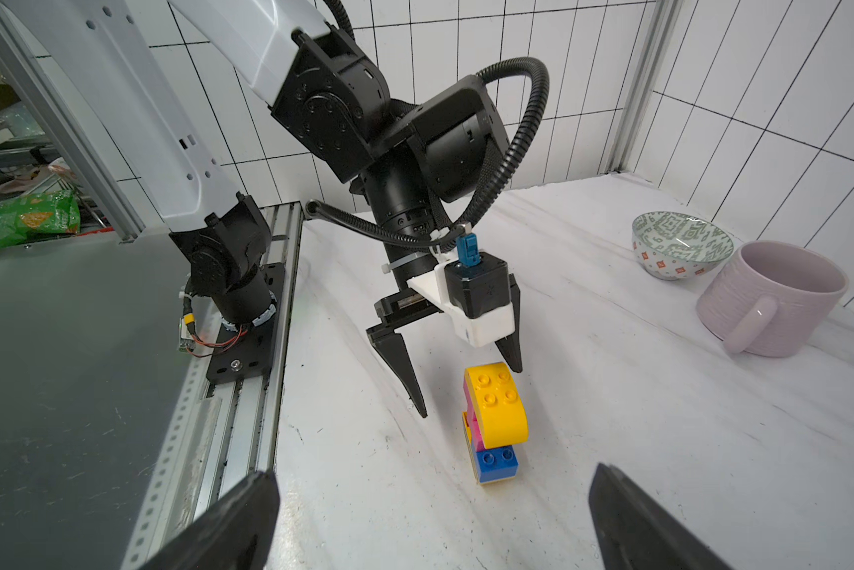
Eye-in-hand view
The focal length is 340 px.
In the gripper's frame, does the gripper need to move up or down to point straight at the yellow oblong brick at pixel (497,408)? down
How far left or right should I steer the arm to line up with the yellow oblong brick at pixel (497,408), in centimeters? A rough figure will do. right: 5 centimeters
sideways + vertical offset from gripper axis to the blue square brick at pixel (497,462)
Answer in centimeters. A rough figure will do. right: 5 centimeters, then down: 15 centimeters
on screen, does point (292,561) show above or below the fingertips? below
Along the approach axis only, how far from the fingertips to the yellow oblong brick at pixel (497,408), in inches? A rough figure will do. 5 inches
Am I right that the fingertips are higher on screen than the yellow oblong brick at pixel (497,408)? no
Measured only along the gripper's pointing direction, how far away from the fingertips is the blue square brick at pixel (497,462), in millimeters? 129 millimeters
